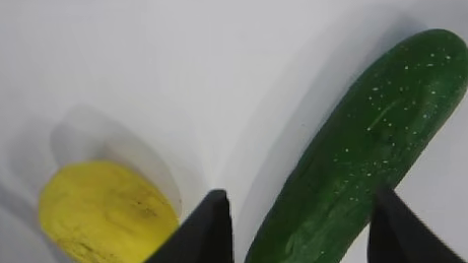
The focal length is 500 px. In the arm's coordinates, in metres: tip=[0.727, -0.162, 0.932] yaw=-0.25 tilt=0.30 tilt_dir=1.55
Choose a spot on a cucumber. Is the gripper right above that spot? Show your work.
Cucumber: pixel (354, 183)
Where the gripper would land: (309, 138)
Offset right in the picture ≈ 0.021 m
Offset up in the picture ≈ -0.016 m
Picture right, in the arm's axes = (cos(yaw), sin(yaw)) = (cos(-0.25), sin(-0.25)) = (0.969, -0.247)
Picture up, in the arm's axes = (-sin(yaw), cos(yaw)) = (0.247, 0.969)
Move = offset right × picture right + offset up × picture up = 0.021 × (0.969, -0.247) + (-0.016) × (0.247, 0.969) = (0.016, -0.021) m
Goal = tip + move = (0.727, -0.162) + (0.016, -0.021) = (0.743, -0.183) m
Length of the move = √(0.016² + (-0.021)²) = 0.026 m
Lined up (within 0.02 m)? 0.026 ≥ 0.02, so no
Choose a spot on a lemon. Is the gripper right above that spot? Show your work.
Lemon: pixel (104, 216)
Where the gripper would land: (309, 138)
Offset right in the picture ≈ -0.091 m
Offset up in the picture ≈ -0.032 m
Picture right, in the arm's axes = (cos(yaw), sin(yaw)) = (cos(-0.25), sin(-0.25)) = (0.969, -0.247)
Picture up, in the arm's axes = (-sin(yaw), cos(yaw)) = (0.247, 0.969)
Move = offset right × picture right + offset up × picture up = -0.091 × (0.969, -0.247) + (-0.032) × (0.247, 0.969) = (-0.096, -0.009) m
Goal = tip + move = (0.727, -0.162) + (-0.096, -0.009) = (0.631, -0.171) m
Length of the move = √((-0.096)² + (-0.009)²) = 0.096 m
Lined up (within 0.02 m)? 0.096 ≥ 0.02, so no
